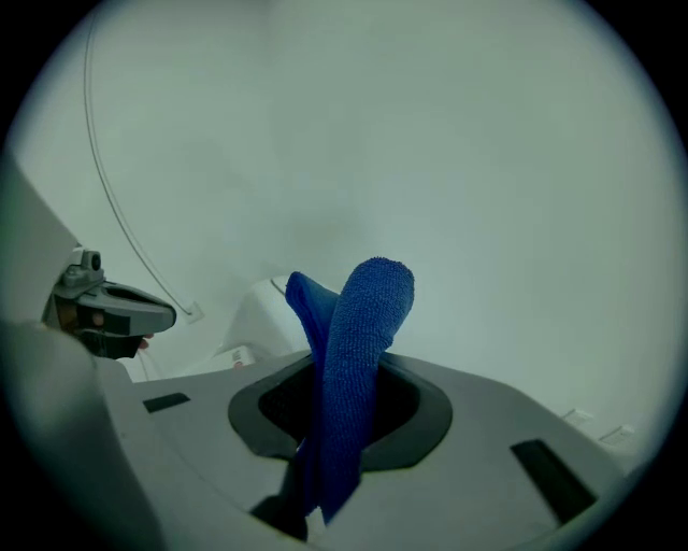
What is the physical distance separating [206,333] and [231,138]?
877mm

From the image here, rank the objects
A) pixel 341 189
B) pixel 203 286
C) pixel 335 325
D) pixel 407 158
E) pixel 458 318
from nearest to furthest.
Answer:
1. pixel 335 325
2. pixel 407 158
3. pixel 458 318
4. pixel 341 189
5. pixel 203 286

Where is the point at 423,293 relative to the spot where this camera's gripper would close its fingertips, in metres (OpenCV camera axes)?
(0.199, -0.002, 0.268)

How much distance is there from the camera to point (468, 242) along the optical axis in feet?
0.859

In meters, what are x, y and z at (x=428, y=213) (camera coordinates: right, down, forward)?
(0.167, -0.118, 0.293)

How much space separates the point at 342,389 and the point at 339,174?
0.457 m

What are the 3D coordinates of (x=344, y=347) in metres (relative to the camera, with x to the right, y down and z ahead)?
(0.000, 0.038, 0.079)

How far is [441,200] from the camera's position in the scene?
0.876 ft

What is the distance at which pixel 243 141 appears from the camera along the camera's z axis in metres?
0.449

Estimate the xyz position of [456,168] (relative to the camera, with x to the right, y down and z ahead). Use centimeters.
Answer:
(19.8, -18.5, 22.5)

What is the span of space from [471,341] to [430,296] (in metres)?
0.159

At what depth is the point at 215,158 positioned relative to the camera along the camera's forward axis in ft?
1.487

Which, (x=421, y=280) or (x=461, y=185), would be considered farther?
(x=421, y=280)

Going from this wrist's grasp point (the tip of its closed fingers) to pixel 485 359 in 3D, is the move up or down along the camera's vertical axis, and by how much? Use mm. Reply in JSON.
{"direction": "down", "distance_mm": 170}

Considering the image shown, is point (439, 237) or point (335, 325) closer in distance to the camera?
point (335, 325)

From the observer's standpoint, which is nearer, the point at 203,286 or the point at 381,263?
the point at 381,263

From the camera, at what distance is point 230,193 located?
53.4 centimetres

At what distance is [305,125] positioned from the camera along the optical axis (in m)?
0.385

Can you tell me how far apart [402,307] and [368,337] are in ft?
0.097

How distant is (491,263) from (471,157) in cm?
19.2

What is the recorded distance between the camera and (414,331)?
1.382ft

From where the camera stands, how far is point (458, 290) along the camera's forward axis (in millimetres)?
307

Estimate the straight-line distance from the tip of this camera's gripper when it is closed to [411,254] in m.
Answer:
0.315

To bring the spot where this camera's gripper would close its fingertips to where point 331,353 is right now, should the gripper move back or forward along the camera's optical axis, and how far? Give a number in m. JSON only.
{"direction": "back", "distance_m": 0.025}

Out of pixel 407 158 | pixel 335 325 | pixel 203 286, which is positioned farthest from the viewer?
pixel 203 286

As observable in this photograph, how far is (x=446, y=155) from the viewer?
22.5 cm

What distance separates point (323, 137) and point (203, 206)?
52.5 centimetres
